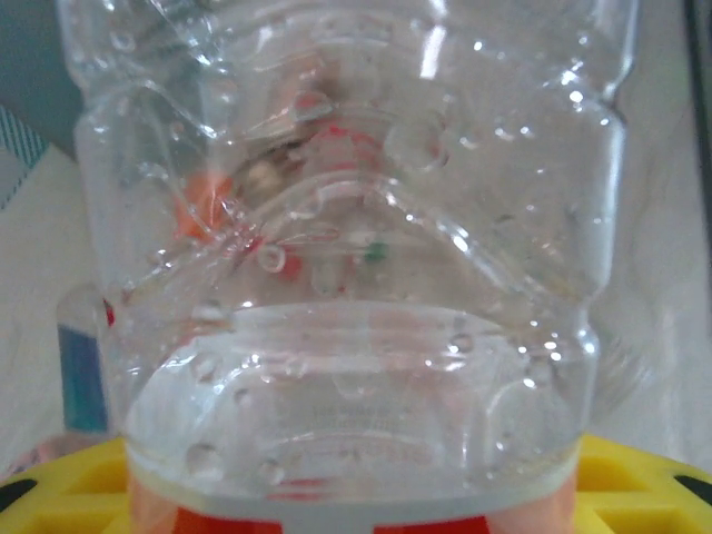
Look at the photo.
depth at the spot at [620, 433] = 265 millimetres
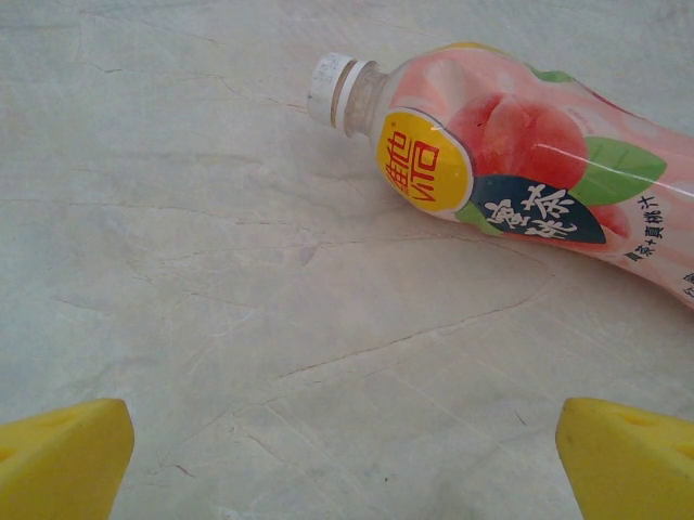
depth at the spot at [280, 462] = 130 millimetres
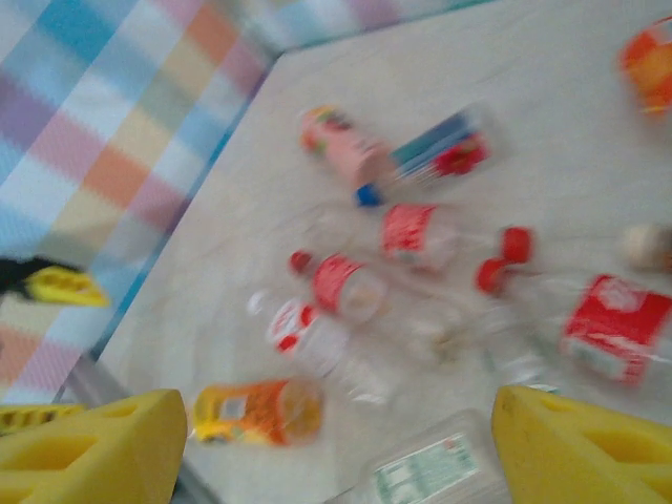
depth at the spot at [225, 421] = 398 millimetres
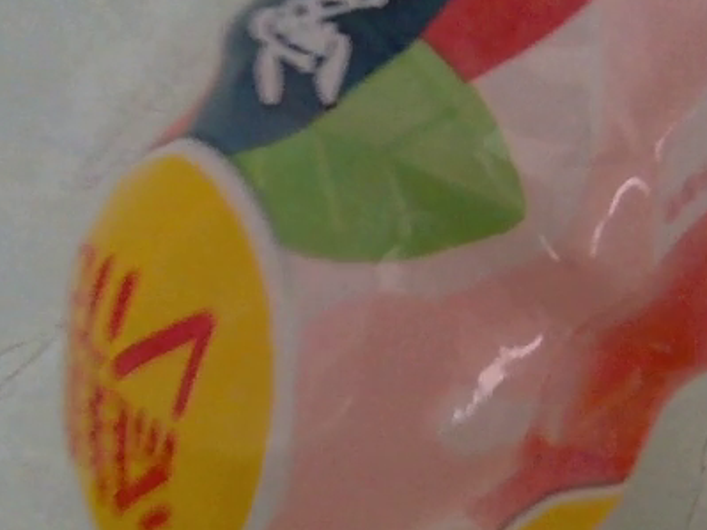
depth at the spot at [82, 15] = 133 millimetres
